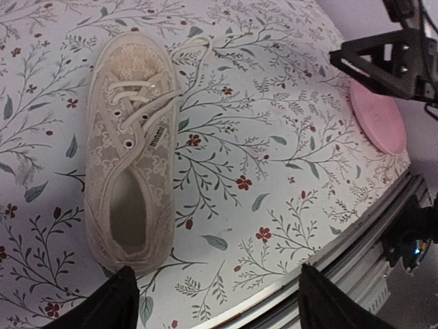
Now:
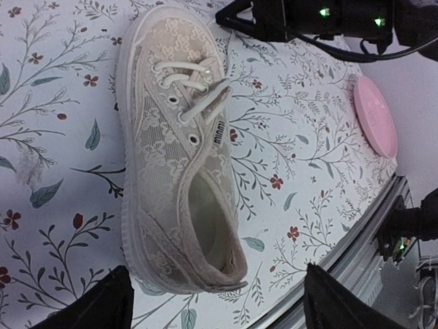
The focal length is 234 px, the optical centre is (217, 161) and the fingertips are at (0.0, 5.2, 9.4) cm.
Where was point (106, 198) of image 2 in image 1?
[79, 195]
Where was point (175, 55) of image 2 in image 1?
[133, 75]
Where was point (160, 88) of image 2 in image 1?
[109, 105]
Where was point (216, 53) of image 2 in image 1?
[168, 68]
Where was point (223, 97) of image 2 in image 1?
[165, 106]
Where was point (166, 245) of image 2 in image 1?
[93, 225]
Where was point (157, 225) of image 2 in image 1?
[90, 210]
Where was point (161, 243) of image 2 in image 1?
[91, 224]
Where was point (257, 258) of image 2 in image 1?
[219, 257]
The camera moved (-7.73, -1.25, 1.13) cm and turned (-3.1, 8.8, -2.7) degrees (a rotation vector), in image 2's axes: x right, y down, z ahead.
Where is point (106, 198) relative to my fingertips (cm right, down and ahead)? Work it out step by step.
Match in image 1: (79, 195)
Lens distortion: too large to triangulate
Depth by eye ≈ 16.5 cm
Right of the camera ≈ -8.5 cm
Down from the camera ≈ 2.9 cm
From the fingertips = (right, down, depth) − fingertips = (-8.5, 2.9, 16.5) − (0.0, 5.2, 9.4) = (-8.5, -2.3, 7.1) cm
Between the fingers? no
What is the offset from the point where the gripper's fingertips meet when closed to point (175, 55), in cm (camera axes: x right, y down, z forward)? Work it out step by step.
Match in image 1: (133, 75)
Lens distortion: too large to triangulate
Depth by eye ≈ 17.5 cm
Right of the camera ≈ -3.4 cm
Down from the camera ≈ -8.6 cm
From the fingertips = (right, down, depth) − fingertips = (-3.4, -8.6, 17.5) − (0.0, 5.2, 9.4) = (-3.4, -13.8, 8.1) cm
Between the fingers? no
